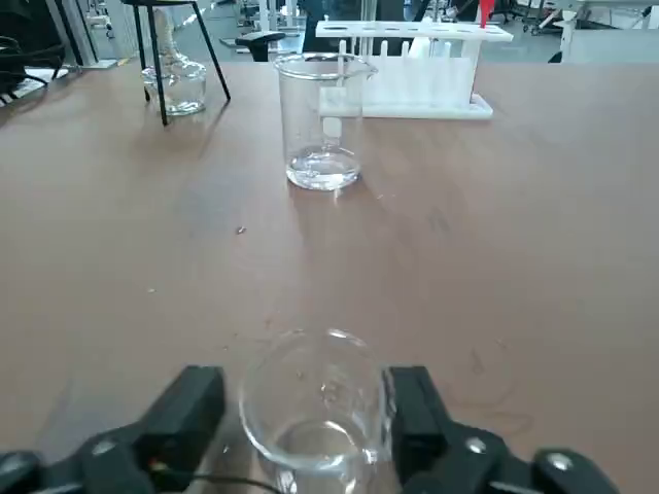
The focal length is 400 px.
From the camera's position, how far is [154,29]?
1.433ft

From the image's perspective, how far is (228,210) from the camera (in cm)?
32.6

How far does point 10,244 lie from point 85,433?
0.188 m

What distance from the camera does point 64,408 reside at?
7.31 inches

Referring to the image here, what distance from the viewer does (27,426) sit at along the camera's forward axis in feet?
0.586

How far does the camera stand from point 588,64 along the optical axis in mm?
749

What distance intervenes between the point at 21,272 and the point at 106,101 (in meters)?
0.381

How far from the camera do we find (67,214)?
319mm

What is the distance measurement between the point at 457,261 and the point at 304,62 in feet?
0.706

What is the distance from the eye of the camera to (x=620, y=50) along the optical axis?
1960 mm

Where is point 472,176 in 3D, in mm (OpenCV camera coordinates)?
(132, -71, 376)

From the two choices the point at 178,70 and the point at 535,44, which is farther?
the point at 535,44

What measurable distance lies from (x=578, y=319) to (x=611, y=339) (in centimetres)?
1.9

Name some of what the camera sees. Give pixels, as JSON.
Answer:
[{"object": "beaker", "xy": [314, 412]}]

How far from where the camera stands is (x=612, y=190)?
1.166 ft

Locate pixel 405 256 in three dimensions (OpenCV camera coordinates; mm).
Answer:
(51, 4, 279)

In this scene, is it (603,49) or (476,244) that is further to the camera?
(603,49)

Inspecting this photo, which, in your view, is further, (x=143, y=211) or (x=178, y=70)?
(x=178, y=70)
